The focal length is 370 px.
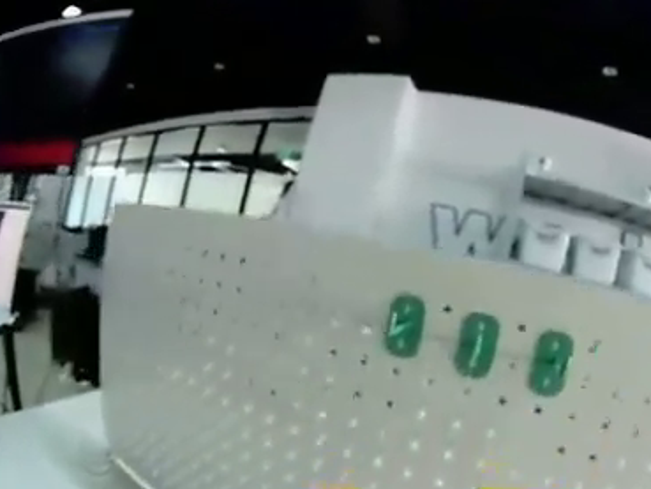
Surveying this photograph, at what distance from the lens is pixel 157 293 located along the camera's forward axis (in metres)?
0.386

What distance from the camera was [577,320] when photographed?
7.74 inches

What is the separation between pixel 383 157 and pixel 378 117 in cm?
35.7

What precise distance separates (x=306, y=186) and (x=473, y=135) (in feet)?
4.454

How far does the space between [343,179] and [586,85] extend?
1904 mm

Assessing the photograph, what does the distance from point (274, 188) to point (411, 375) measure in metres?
3.908

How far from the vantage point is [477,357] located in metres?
0.224

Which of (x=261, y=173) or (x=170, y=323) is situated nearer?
(x=170, y=323)

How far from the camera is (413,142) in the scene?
2.877 m

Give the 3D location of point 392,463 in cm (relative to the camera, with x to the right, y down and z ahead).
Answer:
(4.5, 16.4, 24.4)

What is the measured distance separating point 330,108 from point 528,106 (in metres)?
1.569

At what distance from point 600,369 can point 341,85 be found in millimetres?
3146

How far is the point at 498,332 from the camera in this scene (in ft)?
0.722

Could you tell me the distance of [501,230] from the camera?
248.6cm

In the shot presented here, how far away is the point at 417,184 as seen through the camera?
2.823 metres

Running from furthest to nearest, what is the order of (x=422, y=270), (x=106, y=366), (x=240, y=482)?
(x=106, y=366)
(x=240, y=482)
(x=422, y=270)

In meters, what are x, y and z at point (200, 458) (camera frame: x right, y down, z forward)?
(-0.149, 0.217, 0.344)

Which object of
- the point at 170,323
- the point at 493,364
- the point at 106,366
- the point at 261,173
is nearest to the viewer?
the point at 493,364

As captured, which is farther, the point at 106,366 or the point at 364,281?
the point at 106,366

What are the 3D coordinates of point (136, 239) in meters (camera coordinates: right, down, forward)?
(-0.232, -0.017, 0.417)

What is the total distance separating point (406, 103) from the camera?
2.798m

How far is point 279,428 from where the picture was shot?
0.966 ft
